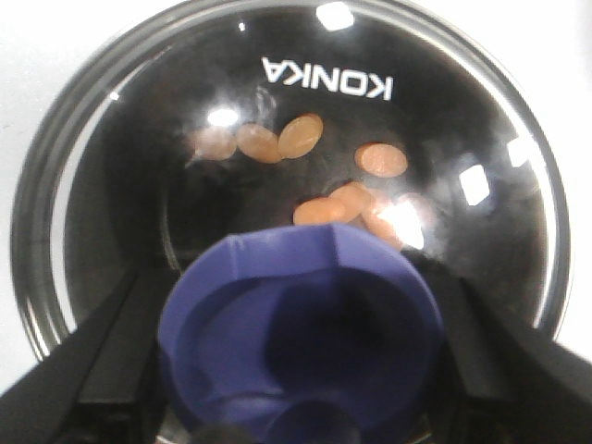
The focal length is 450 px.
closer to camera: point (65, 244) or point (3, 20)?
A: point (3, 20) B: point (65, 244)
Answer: B
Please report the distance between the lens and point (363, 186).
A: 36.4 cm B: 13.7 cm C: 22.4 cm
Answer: C
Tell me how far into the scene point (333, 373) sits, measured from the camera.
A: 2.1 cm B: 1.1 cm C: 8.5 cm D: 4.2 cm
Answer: C
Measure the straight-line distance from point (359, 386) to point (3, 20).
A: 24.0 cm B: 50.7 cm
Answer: A
